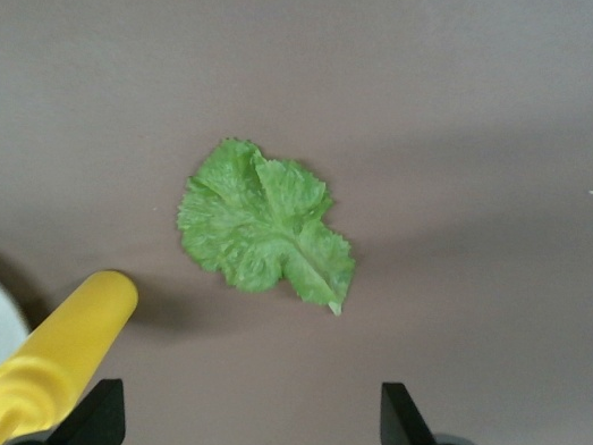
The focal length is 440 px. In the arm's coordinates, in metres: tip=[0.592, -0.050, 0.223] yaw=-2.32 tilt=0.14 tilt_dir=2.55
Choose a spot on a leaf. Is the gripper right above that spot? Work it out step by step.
Leaf: pixel (261, 234)
Going straight down, the gripper lands at: (263, 246)
Offset right in the picture ≈ -0.002 m
Offset up in the picture ≈ 0.009 m
Picture right, in the arm's axes = (cos(yaw), sin(yaw)) = (cos(-2.32), sin(-2.32)) = (-0.681, -0.732)
Picture up, in the arm's axes = (-sin(yaw), cos(yaw)) = (0.732, -0.681)
Move = offset right × picture right + offset up × picture up = -0.002 × (-0.681, -0.732) + 0.009 × (0.732, -0.681) = (0.008, -0.005) m
New position = tip + move = (0.592, -0.050) + (0.008, -0.005) = (0.600, -0.055) m
Length of the move = √(0.008² + (-0.005)²) = 0.009 m
Lined up (within 0.02 m)? 0.009 < 0.02, so yes
